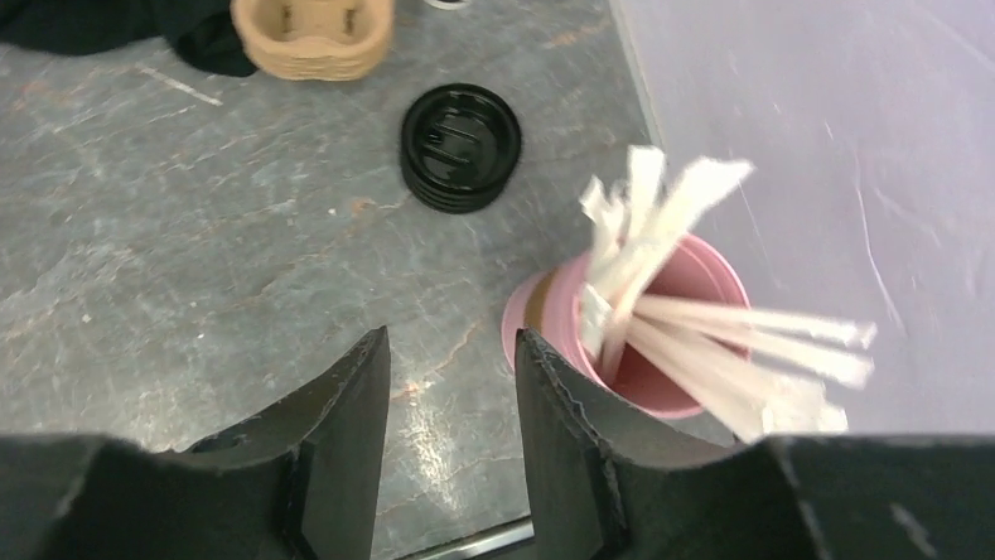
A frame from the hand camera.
How far forward is the brown pulp cup carrier at pixel [313, 18], measured from the fingertips along where the gripper points? In inches, please.
Answer:
12.9 inches.
Am I, at my fingertips, closer than 13 inches to the black cloth at pixel [68, 14]?
Answer:
Nope.
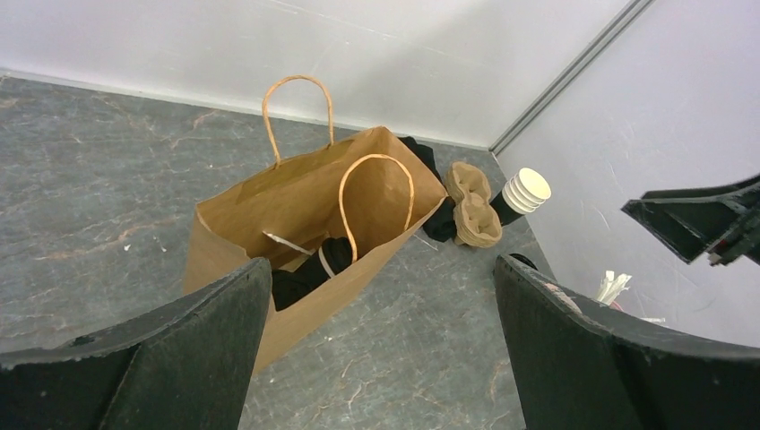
How far forward is the paper bag at pixel [286, 203], measured from the fingertips along where the gripper points? In inches, please.
Answer:
9.1 inches.
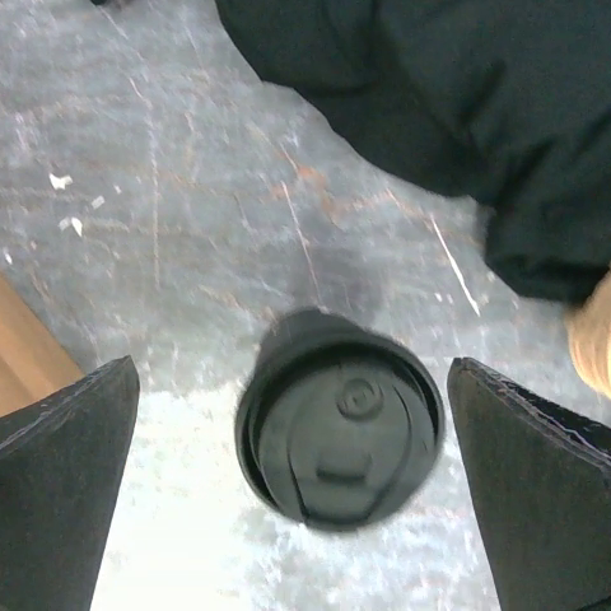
How far forward is the black cup at pixel [339, 414], measured from the fingertips along where the gripper points? In inches, please.
Answer:
0.9 inches.
